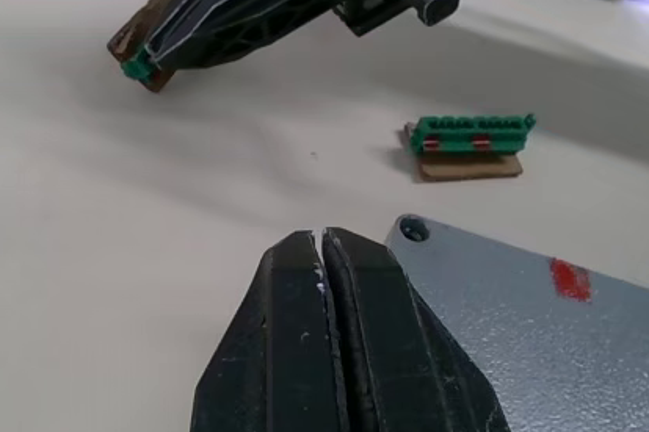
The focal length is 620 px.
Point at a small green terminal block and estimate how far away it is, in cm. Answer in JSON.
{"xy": [450, 135], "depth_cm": 23.8}
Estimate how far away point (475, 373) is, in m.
0.065
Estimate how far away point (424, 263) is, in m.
0.144
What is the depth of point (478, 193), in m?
0.245
